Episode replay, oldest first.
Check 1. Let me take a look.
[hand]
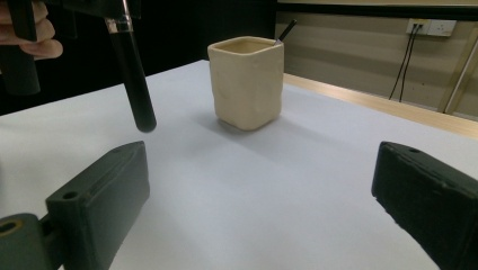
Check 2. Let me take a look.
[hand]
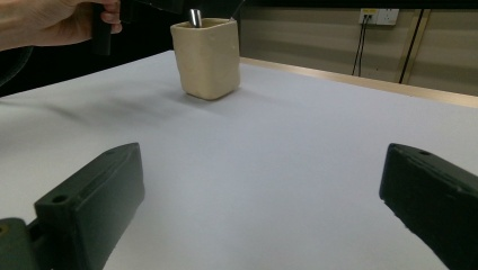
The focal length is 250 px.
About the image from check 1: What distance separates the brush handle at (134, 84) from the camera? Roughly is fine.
Roughly 7 in from the viewpoint.
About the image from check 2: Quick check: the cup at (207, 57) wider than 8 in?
Nope.
